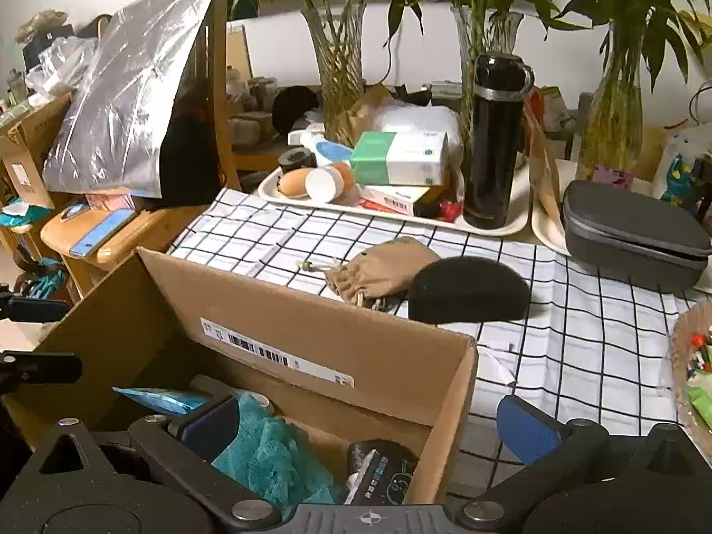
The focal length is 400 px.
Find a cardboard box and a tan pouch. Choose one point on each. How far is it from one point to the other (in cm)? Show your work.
Cardboard box: pixel (323, 326), depth ≈ 21.8 cm
Tan pouch: pixel (386, 270), depth ≈ 43.3 cm
Difference in the image plane ≈ 6.4 cm
Depth difference = 43.3 − 21.8 = 21.5 cm
Distance = √(difference in the image plane² + depth difference²) = √(6.4² + 21.5²) = 22.4 cm
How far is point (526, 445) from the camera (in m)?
0.105
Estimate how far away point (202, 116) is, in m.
0.750
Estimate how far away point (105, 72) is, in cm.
66.5
